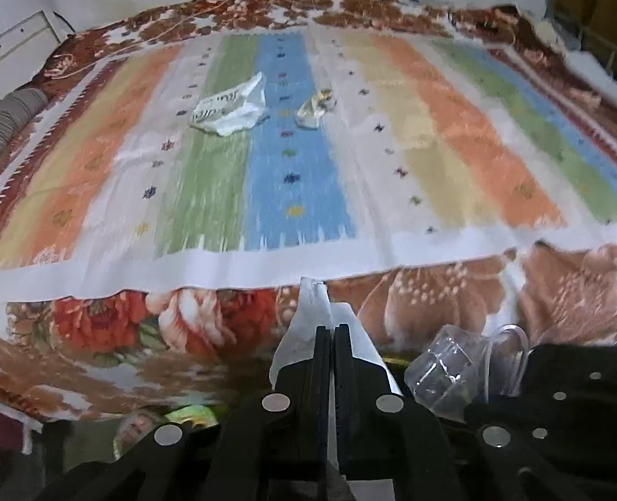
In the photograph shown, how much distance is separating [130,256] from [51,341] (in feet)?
0.481

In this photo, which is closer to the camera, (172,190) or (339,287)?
(339,287)

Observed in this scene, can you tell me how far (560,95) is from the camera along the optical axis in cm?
69.8

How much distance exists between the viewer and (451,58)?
0.773 m

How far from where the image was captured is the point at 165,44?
84.0 cm

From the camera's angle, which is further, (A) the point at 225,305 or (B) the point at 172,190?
(B) the point at 172,190

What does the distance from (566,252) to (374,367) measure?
39.9 centimetres

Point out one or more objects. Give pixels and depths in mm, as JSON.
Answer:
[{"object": "striped bedspread", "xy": [437, 155], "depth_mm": 461}, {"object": "floral blanket", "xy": [132, 327], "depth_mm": 309}, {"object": "small shiny wrapper", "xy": [316, 110], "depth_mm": 506}, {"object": "crumpled white bag", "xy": [232, 108], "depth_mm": 455}, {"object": "white tissue", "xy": [309, 319], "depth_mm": 137}]

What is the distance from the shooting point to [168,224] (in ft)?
1.220

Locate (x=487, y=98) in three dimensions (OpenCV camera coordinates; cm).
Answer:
(38.1, -33.2, 61.3)

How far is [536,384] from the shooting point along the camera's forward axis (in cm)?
34.5

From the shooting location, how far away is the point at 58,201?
0.405 metres

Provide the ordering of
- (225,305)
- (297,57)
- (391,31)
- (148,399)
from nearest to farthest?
(225,305)
(148,399)
(297,57)
(391,31)

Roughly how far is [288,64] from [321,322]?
701mm

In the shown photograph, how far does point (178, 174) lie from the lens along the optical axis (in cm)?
43.2

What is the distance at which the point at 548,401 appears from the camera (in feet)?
0.411

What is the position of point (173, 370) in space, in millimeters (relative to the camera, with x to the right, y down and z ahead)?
(-156, 136, 353)

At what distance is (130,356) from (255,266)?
0.573ft
